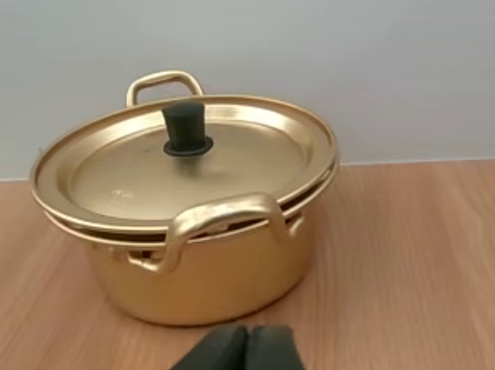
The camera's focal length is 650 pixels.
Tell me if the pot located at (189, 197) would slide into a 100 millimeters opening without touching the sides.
no

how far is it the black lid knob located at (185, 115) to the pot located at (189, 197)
56 millimeters

